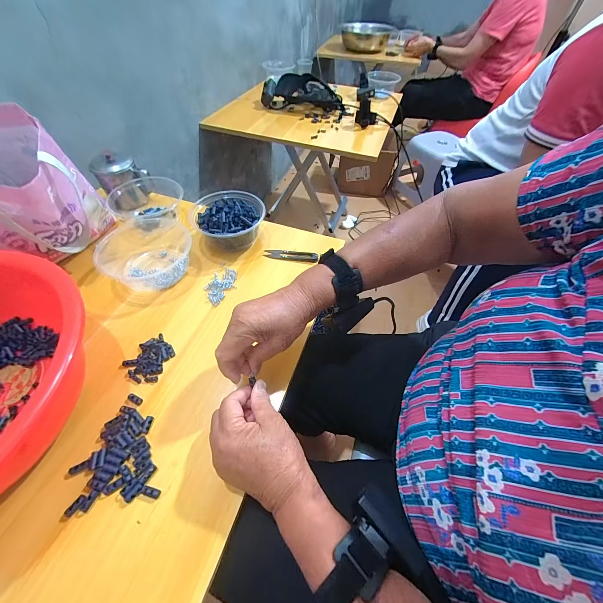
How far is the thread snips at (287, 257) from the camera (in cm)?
49.3
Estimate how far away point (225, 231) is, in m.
0.46
